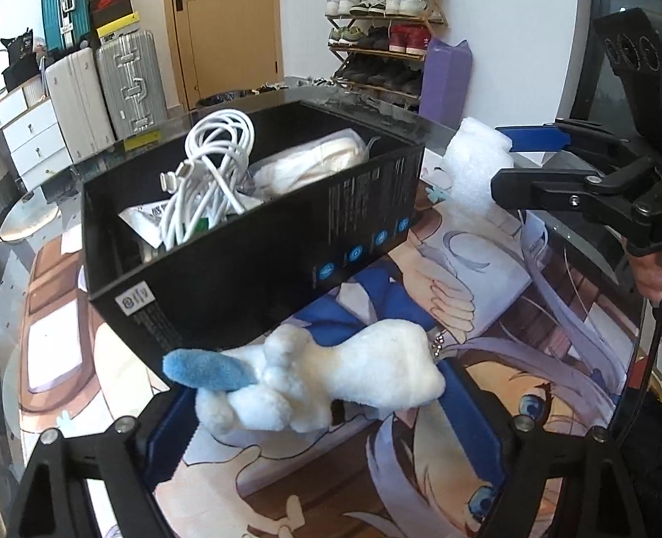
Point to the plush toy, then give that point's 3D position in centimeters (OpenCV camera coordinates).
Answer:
(328,383), at (-0.1, 3.8, 9.6)

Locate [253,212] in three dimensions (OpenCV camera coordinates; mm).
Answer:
(-28, -20, 105)

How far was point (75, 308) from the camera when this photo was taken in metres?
0.158

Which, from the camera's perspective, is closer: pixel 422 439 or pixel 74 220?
pixel 422 439

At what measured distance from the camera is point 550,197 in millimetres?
100

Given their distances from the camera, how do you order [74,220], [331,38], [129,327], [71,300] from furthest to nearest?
1. [331,38]
2. [74,220]
3. [71,300]
4. [129,327]

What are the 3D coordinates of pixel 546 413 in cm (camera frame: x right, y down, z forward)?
(11.5, 7.5, 11.7)

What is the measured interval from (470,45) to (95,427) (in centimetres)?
174.8

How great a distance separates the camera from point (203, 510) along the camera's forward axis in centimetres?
8.9

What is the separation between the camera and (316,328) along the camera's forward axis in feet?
0.513

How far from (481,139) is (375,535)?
210mm

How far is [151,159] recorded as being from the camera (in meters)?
0.161

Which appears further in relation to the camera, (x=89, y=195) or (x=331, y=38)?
(x=331, y=38)

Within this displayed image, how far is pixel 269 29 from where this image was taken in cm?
188.1

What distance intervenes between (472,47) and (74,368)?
1734mm

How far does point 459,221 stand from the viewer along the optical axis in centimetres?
22.5

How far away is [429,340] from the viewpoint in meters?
0.152

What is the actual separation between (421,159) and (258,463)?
6.92 inches

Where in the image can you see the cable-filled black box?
(249,226)
